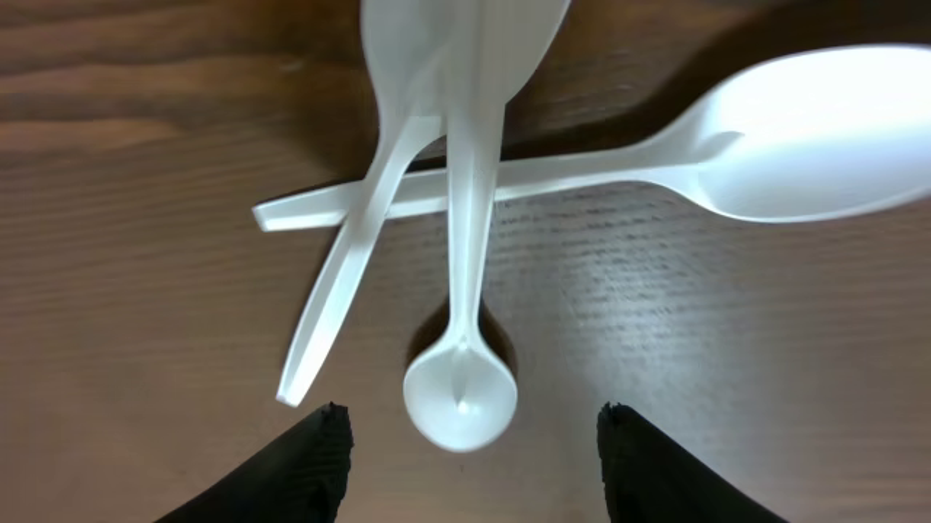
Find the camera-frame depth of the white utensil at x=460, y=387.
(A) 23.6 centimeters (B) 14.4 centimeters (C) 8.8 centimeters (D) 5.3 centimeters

(B) 14.4 centimeters

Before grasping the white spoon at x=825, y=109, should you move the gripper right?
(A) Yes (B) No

(A) Yes

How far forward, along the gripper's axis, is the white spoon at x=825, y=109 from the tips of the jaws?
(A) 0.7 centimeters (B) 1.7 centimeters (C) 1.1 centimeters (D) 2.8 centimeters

(D) 2.8 centimeters

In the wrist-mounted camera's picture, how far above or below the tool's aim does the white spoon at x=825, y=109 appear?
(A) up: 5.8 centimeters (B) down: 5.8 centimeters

(A) up: 5.8 centimeters

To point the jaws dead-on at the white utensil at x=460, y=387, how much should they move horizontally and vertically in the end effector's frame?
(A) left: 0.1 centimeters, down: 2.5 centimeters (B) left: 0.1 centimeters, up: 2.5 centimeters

(A) left: 0.1 centimeters, down: 2.5 centimeters

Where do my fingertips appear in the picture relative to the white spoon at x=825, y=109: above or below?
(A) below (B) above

(A) below

